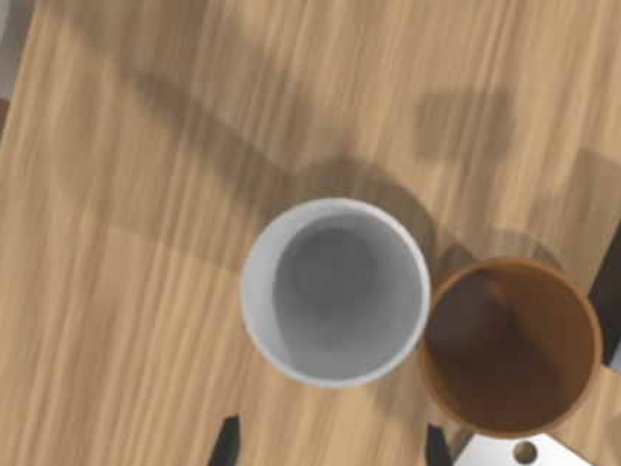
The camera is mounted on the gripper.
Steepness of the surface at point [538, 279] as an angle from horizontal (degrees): 81
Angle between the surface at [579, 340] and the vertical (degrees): 9
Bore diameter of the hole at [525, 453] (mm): 16
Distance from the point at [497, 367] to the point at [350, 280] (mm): 100
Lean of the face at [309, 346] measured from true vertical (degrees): 6
